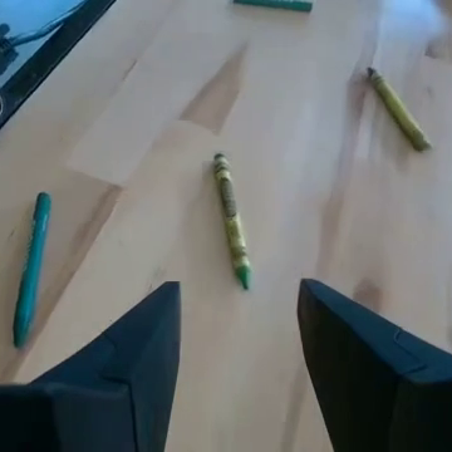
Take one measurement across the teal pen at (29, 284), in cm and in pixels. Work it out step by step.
Physical size ≈ 8.6 cm
Opposite edges: (19, 347), (45, 192)
Apparent size = √((45 - 19)² + (347 - 192)²) = 157 px
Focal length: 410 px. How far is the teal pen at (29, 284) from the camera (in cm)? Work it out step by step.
Distance = focal length × physical size / apparent size = 410 × 8.6 / 157 = 22.5 cm
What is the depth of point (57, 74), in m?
0.29
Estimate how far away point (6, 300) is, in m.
0.20
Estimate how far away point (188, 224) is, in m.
0.24
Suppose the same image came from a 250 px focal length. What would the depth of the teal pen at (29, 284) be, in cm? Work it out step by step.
Distance = focal length × physical size / apparent size = 250 × 8.6 / 157 = 13.7 cm
